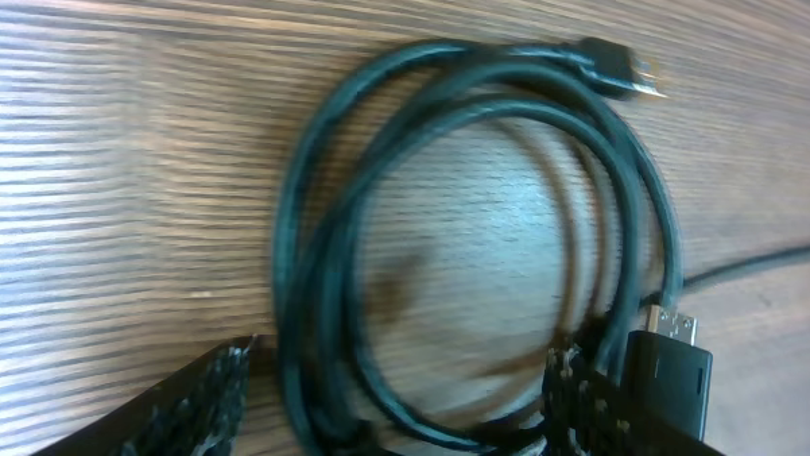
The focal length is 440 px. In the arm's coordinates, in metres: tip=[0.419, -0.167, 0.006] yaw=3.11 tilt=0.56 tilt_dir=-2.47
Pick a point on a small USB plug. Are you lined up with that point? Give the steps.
Small USB plug: at (667, 366)
Spot straight below the gripper: (367, 338)
Gap right in the picture ≈ 0.095 m
Gap up in the picture ≈ -0.019 m
Picture right, in the arm's axes = (cos(yaw), sin(yaw)) = (cos(3.11), sin(3.11)) = (-1.000, 0.032)
Picture up, in the arm's axes = (-sin(yaw), cos(yaw)) = (-0.032, -1.000)
Move = gap right * picture right + gap up * picture up = 0.095 * (-1.000, 0.032) + (-0.019) * (-0.032, -1.000) = (-0.094, 0.022) m
Goal = tip + move = (0.419, -0.167) + (-0.094, 0.022) = (0.325, -0.145) m
Length of the move = sqrt((-0.094)^2 + 0.022^2) = 0.097 m
Lined up (within 0.02 m)? 0.097 >= 0.02, so no
